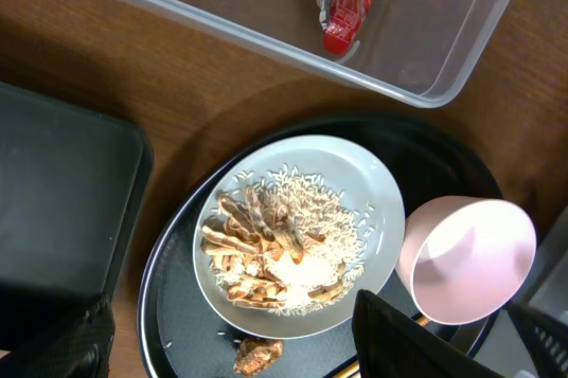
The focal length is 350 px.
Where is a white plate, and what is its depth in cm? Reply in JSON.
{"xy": [327, 156], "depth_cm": 28.3}
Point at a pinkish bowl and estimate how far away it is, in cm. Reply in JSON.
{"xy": [469, 245], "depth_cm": 34.0}
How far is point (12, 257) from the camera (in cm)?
26.9
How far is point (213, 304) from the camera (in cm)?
29.2
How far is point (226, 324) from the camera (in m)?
0.320
